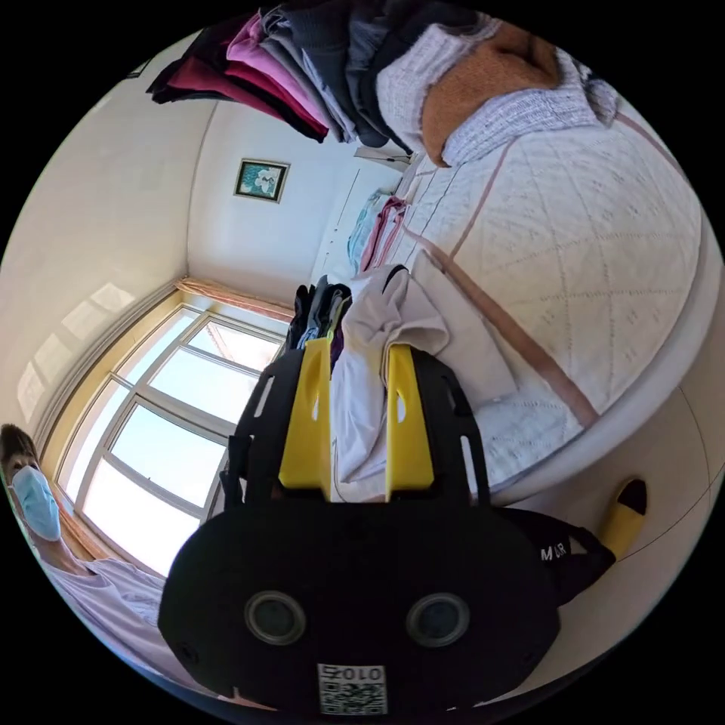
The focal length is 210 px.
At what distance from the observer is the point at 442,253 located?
0.714 ft

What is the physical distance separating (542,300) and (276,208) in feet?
9.132

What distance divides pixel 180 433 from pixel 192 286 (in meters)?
1.966

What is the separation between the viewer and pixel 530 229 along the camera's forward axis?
94mm

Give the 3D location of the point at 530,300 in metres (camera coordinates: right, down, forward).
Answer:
(0.103, -0.043, 0.101)

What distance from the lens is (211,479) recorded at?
4.347ft

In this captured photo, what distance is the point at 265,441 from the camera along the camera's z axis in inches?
2.72

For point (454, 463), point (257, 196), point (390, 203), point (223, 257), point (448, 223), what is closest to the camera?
point (454, 463)

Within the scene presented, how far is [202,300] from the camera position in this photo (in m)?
2.363

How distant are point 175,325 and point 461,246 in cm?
332.5

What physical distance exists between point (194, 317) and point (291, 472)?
3.384 meters

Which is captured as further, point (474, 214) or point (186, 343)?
point (186, 343)

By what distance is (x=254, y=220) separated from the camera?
6.502 feet

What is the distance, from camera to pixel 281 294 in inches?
101.67

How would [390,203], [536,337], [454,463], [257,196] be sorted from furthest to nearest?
[257,196]
[390,203]
[536,337]
[454,463]

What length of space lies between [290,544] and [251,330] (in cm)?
296.8

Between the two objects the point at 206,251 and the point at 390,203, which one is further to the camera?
the point at 206,251

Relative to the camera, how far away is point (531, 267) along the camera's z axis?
98mm

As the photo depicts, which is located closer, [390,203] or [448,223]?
[448,223]

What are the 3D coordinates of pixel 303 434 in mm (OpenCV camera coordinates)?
(-21, 23, 72)

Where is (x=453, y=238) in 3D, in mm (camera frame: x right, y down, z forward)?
(102, -147, 198)

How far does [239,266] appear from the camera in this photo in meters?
2.349

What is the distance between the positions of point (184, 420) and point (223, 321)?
1.500m
